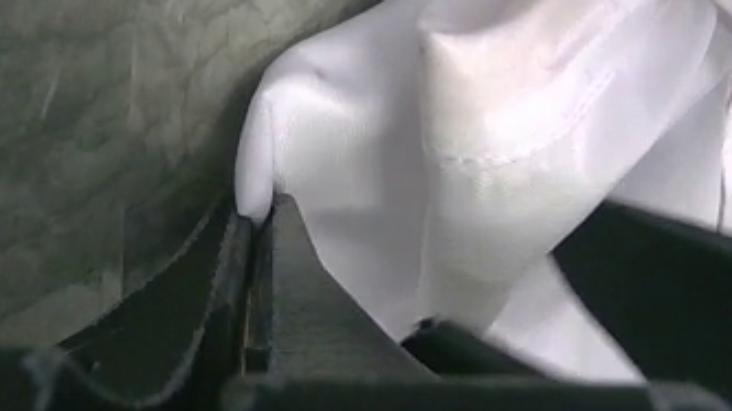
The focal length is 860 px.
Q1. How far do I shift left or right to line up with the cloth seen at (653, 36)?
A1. 2.7 in to the right

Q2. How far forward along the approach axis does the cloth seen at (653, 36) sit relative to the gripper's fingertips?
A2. approximately 1.0 in

